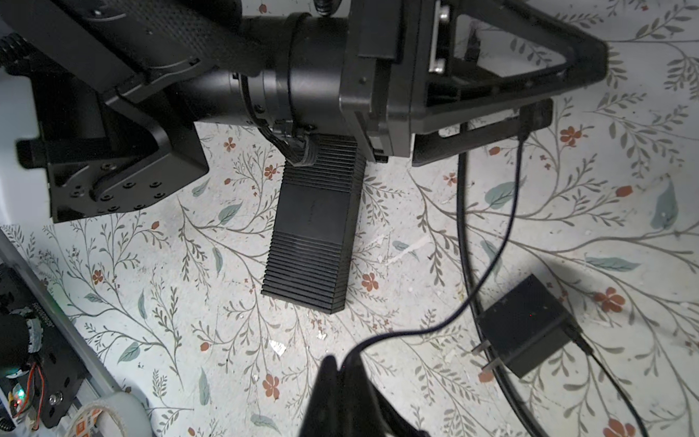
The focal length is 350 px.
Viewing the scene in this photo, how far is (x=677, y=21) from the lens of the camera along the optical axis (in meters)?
0.230

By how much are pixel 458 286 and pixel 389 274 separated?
53 mm

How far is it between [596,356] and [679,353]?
0.044 metres

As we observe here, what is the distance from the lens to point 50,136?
0.150m

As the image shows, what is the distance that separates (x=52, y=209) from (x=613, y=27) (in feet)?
1.198

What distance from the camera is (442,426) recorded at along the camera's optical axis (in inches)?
10.70

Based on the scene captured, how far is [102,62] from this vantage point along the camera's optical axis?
130mm

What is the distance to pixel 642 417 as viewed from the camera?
0.762 ft

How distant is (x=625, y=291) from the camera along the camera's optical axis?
0.237 metres

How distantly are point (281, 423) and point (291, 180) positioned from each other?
0.191 meters

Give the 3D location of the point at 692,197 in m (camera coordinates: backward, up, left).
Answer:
(-0.226, 0.014, -0.218)

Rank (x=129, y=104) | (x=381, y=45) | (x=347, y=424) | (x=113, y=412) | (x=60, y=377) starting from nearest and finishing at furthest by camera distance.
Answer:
1. (x=347, y=424)
2. (x=381, y=45)
3. (x=129, y=104)
4. (x=113, y=412)
5. (x=60, y=377)

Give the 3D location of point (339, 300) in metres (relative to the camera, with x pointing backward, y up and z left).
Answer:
(-0.288, -0.059, 0.009)

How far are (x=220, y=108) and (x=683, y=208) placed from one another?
28.7 cm

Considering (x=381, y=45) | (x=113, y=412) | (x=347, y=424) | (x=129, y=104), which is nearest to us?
(x=347, y=424)

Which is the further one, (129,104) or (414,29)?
(129,104)

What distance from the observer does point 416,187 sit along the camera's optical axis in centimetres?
28.7

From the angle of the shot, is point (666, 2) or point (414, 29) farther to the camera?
point (666, 2)

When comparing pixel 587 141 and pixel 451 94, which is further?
pixel 587 141

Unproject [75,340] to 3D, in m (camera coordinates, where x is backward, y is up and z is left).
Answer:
(-0.411, -0.128, 0.311)

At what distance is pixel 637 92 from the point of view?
0.237 metres

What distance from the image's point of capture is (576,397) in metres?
0.244

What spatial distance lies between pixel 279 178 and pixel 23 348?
351mm
